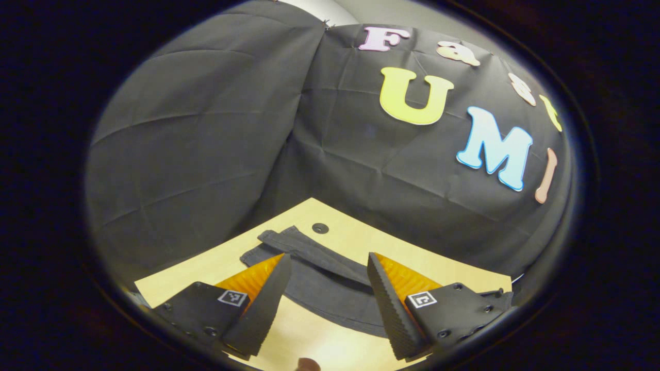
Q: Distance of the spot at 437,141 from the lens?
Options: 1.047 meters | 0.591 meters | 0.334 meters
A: 0.591 meters
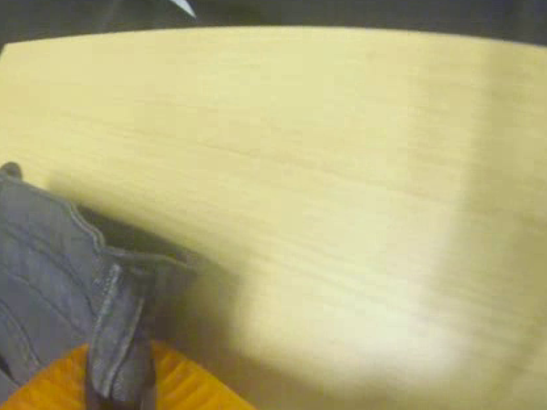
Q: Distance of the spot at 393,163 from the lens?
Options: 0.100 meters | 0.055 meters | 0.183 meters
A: 0.183 meters
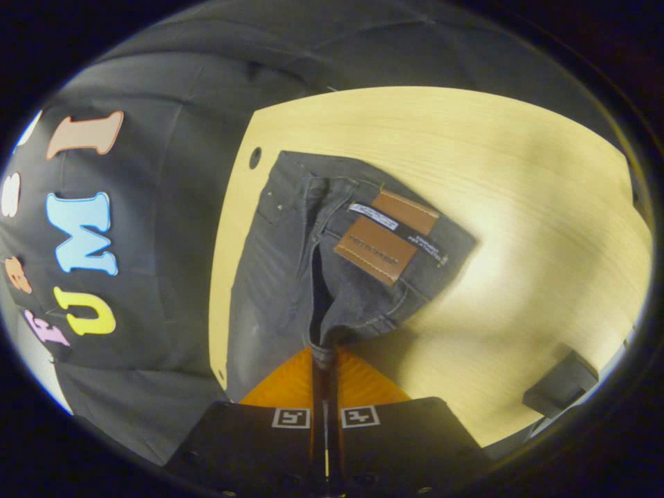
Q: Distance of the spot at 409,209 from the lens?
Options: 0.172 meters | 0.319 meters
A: 0.172 meters
